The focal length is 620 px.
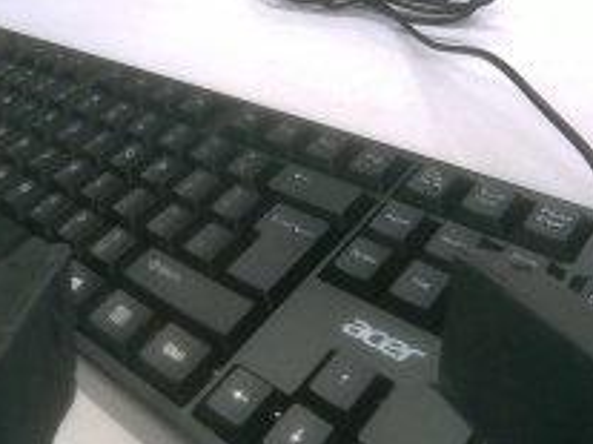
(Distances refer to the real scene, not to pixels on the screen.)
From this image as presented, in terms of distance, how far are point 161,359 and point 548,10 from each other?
271mm

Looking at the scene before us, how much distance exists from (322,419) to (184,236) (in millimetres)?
82

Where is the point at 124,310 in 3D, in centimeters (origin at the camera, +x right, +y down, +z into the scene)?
(-5.3, 2.7, 18.6)

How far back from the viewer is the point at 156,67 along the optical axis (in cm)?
34.4

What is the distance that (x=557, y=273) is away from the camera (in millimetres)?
182

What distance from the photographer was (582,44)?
306 millimetres

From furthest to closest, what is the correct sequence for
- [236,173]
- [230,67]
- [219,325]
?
1. [230,67]
2. [236,173]
3. [219,325]

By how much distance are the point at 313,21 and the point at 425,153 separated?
0.138 m

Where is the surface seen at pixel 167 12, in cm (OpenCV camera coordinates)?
(-8.3, -13.4, 39.6)

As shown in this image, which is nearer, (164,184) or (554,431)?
(554,431)

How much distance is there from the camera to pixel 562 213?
197 mm

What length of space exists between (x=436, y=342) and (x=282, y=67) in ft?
0.643

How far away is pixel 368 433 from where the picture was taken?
0.502 feet

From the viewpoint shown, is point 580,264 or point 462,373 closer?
point 462,373

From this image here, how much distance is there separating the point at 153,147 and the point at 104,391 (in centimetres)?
10.6

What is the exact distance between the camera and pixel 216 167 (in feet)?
0.768

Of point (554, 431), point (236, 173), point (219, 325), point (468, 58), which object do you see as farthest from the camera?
point (468, 58)

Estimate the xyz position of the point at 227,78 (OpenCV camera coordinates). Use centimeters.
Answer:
(-3.7, -7.4, 32.5)

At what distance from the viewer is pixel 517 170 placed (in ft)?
0.807

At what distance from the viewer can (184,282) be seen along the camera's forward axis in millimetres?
193

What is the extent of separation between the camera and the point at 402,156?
8.93 inches

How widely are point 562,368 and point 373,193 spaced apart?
0.474 feet
